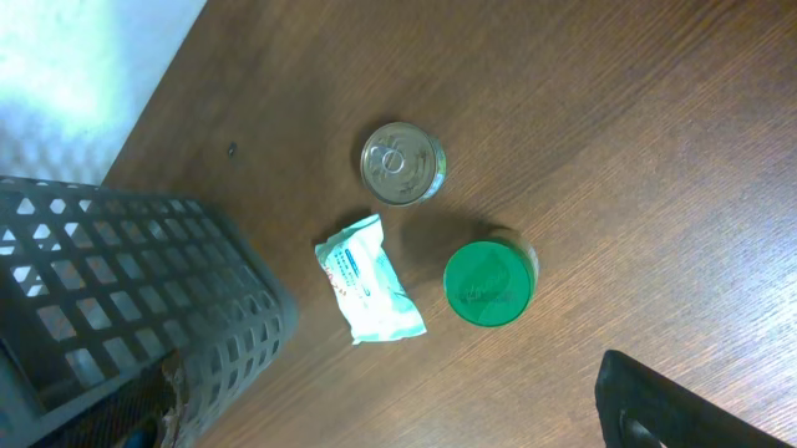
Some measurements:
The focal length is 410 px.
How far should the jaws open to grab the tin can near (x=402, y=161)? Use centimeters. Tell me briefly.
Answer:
Something like 8.0 cm.
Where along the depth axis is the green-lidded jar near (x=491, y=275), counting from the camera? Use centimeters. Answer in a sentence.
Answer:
The camera is 29.7 cm from the green-lidded jar near (x=491, y=275).
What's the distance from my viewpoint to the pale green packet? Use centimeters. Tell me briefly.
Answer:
About 38.4 cm from the camera.
